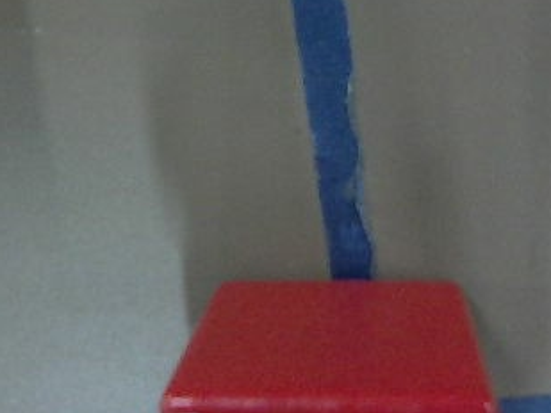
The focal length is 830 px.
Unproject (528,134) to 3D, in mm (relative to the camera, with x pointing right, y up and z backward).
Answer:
(48, 14, -156)

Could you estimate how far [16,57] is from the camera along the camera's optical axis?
0.16 meters

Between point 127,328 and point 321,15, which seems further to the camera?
point 127,328

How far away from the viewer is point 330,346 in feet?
0.46

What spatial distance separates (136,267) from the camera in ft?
0.56

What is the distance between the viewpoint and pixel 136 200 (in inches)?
6.63

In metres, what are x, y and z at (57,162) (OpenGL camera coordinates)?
(-0.044, 0.009, -0.168)

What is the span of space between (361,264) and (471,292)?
0.02 m

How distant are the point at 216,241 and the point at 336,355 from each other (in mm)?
43

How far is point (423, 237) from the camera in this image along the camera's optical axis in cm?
16.4

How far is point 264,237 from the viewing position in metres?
0.17

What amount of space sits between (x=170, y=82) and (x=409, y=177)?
50 mm

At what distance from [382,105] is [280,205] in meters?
0.03

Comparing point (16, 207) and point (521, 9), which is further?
point (16, 207)

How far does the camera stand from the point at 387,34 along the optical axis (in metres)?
0.15

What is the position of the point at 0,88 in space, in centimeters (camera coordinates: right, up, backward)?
(-5.5, 2.4, -16.5)

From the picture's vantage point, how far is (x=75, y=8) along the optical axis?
159 mm

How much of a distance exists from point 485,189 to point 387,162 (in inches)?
0.77

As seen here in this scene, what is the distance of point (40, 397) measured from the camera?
0.18 m

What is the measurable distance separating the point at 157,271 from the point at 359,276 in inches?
1.62
